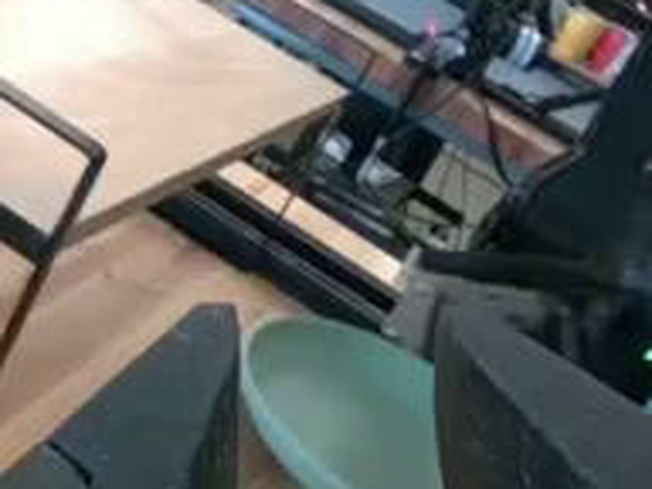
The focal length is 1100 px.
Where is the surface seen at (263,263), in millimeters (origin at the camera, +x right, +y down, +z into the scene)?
(-46, 12, 787)

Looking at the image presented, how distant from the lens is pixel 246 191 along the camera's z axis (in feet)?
2.83

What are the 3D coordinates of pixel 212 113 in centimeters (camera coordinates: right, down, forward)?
(-5.8, -6.6, 54.7)

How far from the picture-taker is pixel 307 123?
64.9 centimetres

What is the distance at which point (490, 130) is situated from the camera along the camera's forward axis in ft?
5.78

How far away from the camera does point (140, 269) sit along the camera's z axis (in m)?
0.70

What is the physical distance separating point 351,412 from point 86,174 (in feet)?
1.15

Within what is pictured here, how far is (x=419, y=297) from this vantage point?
2.615 ft

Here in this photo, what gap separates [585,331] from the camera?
49.7 centimetres

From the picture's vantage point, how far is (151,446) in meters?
0.07

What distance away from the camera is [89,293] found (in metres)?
0.65

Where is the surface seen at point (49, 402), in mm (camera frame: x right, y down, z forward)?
(-136, 77, 537)

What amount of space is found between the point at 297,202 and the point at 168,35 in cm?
31.6

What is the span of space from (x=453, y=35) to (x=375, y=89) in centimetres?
23.0

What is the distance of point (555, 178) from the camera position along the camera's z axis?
720mm
